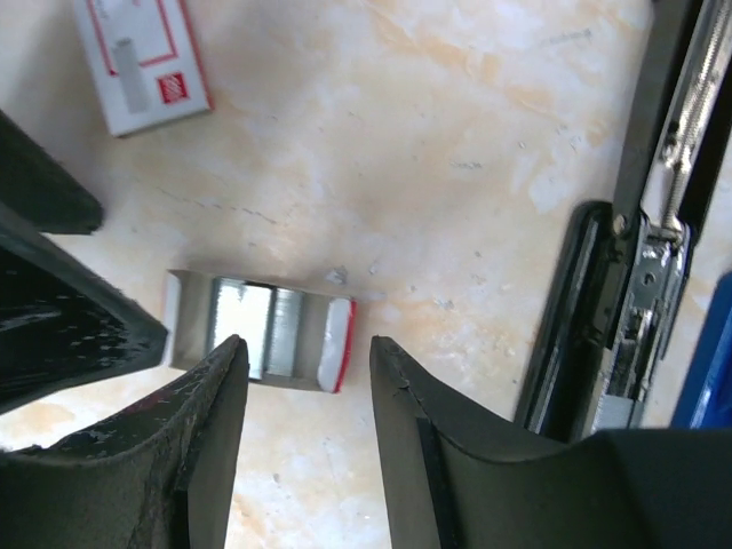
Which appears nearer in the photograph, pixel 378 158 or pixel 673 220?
pixel 673 220

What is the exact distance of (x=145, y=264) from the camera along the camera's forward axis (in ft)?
0.63

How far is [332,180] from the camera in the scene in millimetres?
190

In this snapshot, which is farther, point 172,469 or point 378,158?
point 378,158

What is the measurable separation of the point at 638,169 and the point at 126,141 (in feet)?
0.60

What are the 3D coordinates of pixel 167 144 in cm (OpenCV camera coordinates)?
(-7.8, -5.1, 18.7)

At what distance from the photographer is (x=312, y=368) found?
19.5 cm

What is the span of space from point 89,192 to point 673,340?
233 millimetres

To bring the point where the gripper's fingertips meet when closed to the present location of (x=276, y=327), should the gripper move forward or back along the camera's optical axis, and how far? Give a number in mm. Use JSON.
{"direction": "forward", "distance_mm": 45}

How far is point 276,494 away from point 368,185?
0.13 metres

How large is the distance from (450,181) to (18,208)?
0.16m

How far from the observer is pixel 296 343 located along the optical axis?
0.19 m

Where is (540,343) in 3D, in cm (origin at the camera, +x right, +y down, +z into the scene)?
(6.6, 2.6, 19.5)

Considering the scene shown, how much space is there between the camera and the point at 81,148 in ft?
0.61

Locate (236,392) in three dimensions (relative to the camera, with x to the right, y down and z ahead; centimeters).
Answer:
(-3.1, 2.9, 11.7)

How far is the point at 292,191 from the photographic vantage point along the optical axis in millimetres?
190

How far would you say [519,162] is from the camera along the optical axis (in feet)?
0.62

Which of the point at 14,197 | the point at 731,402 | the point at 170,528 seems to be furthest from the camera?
the point at 731,402

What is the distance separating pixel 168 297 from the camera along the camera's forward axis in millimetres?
185

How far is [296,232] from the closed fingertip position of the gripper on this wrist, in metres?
0.06

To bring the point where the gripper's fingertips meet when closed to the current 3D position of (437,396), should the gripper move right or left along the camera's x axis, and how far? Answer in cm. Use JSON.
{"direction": "right", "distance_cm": 3.0}

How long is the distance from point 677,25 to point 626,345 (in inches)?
4.08

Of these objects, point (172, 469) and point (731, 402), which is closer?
point (172, 469)

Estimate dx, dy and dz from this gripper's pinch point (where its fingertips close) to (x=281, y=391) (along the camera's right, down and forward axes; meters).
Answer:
(-0.018, 0.027, 0.052)

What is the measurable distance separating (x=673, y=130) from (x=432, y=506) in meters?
0.15

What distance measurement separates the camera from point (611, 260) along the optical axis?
0.17 meters

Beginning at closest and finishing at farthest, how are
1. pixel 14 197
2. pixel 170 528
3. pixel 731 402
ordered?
pixel 170 528
pixel 14 197
pixel 731 402
